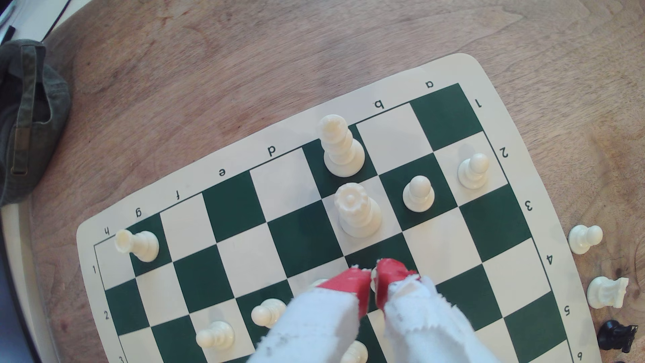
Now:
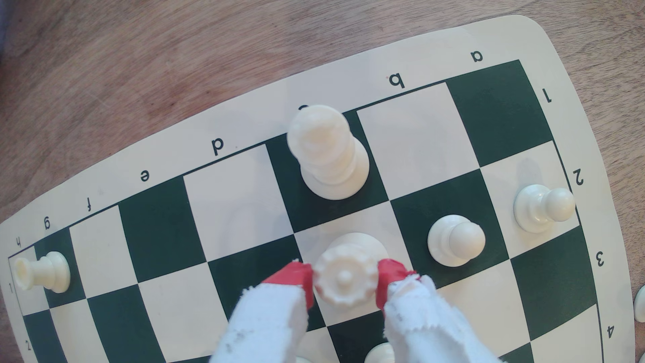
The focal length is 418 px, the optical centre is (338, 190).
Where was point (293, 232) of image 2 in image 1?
[321, 198]
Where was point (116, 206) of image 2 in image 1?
[200, 193]
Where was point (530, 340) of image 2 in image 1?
[482, 262]
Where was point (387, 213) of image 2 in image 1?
[377, 183]
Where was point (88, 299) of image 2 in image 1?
[174, 262]
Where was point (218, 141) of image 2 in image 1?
[271, 148]
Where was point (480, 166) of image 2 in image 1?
[433, 151]
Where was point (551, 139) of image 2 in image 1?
[482, 130]
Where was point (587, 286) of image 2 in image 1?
[521, 224]
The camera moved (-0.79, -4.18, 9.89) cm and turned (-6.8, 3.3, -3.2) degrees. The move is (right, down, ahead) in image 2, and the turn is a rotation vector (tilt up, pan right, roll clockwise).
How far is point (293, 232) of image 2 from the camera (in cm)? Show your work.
In image 1: (321, 198)
Lens distortion: small
Corrected for the turn = (321, 198) rotated by (6.8, -3.3, 3.2) degrees = (298, 147)
Parallax in y = 147 − 232 = -85 px
Pixels from centre = 147 − 190 = -43 px
Depth = (focal length × move down − pixels from centre × move ahead) ÷ parallax = (418 × (-4.18) − (-43) × 9.89) ÷ (-85) = (-1747.24 − (-425.27)) ÷ (-85) = -1321.97 ÷ (-85) = 15.6 cm
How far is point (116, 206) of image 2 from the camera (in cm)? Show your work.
In image 1: (200, 193)
Lens distortion: too large to triangulate
Depth ≈ 16.2 cm
